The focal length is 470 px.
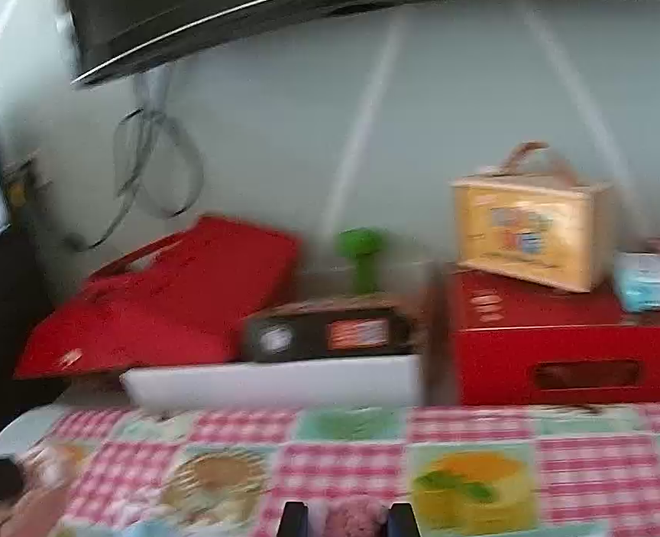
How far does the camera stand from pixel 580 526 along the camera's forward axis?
10.22 inches

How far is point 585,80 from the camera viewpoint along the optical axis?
0.617 meters

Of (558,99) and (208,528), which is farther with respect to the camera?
(558,99)

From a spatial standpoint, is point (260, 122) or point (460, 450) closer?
point (460, 450)

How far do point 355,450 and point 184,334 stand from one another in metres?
0.277

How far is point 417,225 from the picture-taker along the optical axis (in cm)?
76.9

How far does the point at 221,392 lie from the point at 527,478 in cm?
38.3

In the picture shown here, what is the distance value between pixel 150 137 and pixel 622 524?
0.896m

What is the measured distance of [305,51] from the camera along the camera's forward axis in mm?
714

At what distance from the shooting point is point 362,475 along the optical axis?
38.9 centimetres

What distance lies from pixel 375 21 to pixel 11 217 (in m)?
0.761

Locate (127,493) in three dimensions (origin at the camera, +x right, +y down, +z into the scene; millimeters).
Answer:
(-216, 222, 415)

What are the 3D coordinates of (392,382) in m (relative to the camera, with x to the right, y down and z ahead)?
(0.070, 0.126, 0.512)

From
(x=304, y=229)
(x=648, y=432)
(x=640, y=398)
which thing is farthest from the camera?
(x=304, y=229)

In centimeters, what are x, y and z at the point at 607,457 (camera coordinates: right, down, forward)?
(25.1, 15.5, 34.2)

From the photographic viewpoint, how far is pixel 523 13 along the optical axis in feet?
1.994

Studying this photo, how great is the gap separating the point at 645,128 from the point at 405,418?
1.973 ft

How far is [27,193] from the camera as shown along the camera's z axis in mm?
899

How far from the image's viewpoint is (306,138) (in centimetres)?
76.5

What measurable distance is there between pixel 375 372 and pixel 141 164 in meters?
0.611

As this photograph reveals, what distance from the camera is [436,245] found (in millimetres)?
772

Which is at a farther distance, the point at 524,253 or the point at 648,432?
the point at 524,253

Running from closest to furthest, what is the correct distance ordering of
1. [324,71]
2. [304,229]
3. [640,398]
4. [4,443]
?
[640,398], [4,443], [324,71], [304,229]
